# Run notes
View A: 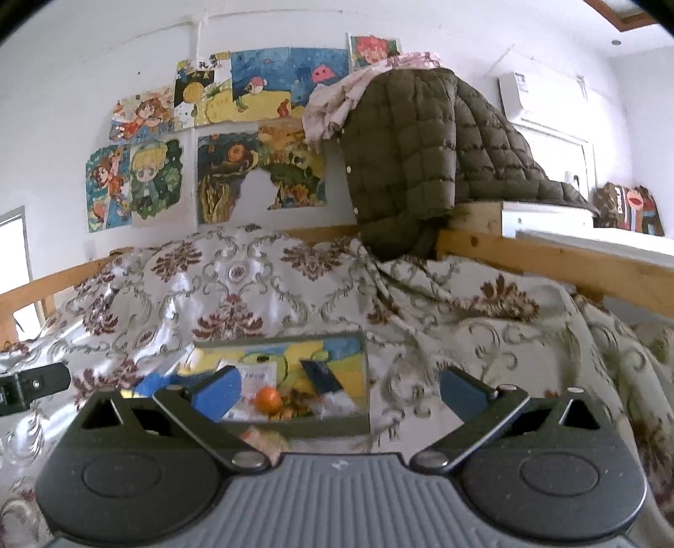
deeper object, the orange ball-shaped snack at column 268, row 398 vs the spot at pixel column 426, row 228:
the spot at pixel column 426, row 228
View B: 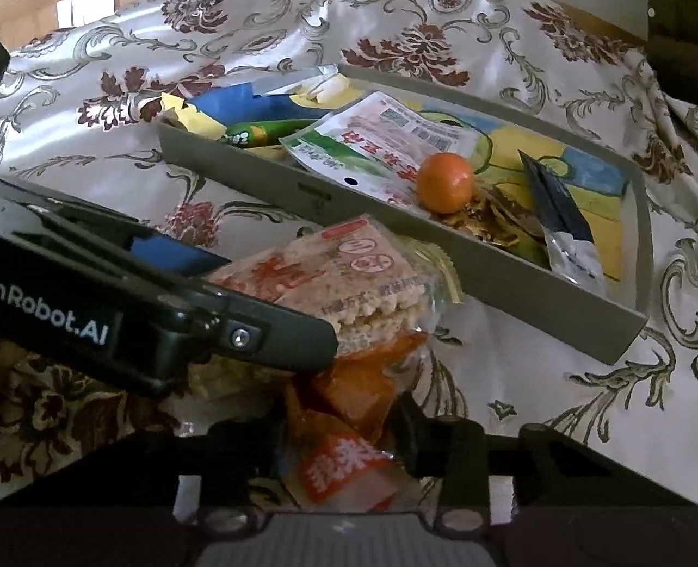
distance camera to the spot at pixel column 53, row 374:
5.8 in
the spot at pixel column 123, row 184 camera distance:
9.3 in
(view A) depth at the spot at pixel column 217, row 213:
45.3 in
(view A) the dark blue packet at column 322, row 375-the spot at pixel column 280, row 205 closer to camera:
the dark blue packet at column 322, row 375
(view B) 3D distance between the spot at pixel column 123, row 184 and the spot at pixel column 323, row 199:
5.6 in
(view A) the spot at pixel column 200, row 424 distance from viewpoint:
2.6 in
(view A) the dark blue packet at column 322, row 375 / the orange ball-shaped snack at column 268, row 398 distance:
4.3 in
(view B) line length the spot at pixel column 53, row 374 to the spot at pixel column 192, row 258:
3.5 in
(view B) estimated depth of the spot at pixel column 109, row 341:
2.6 in
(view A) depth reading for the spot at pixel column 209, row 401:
3.8 in
